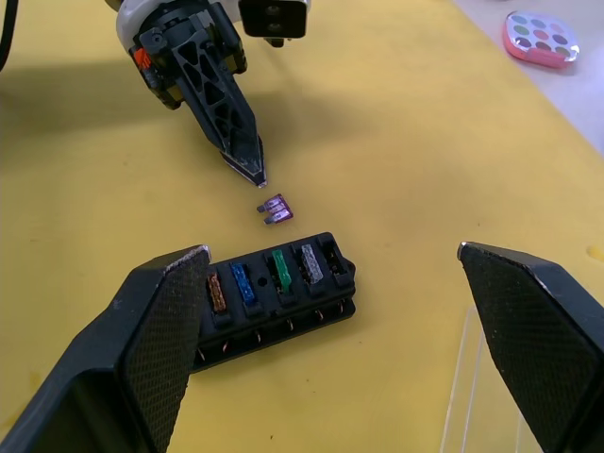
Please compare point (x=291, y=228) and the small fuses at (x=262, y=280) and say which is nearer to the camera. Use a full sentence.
Of the two, point (x=291, y=228) and the small fuses at (x=262, y=280), the one nearest the camera is the small fuses at (x=262, y=280).
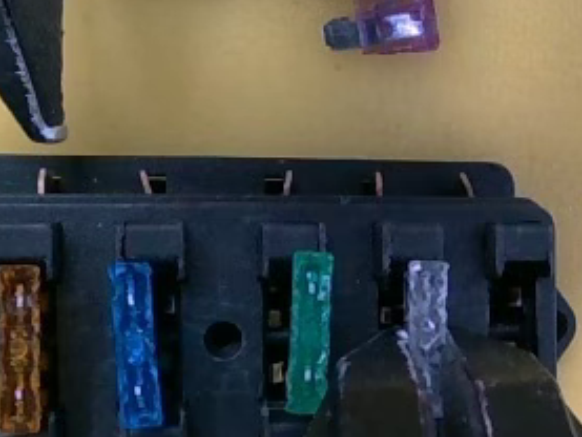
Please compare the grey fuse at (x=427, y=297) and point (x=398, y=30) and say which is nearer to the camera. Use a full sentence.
Of the two, the grey fuse at (x=427, y=297) and point (x=398, y=30), the one nearest the camera is the grey fuse at (x=427, y=297).
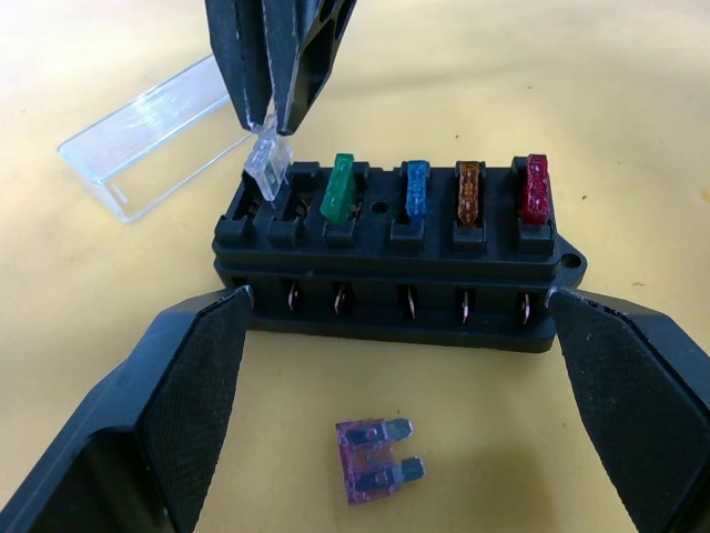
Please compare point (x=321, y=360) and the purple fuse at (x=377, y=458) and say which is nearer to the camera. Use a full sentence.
Of the two, point (x=321, y=360) and the purple fuse at (x=377, y=458), the one nearest the camera is the purple fuse at (x=377, y=458).
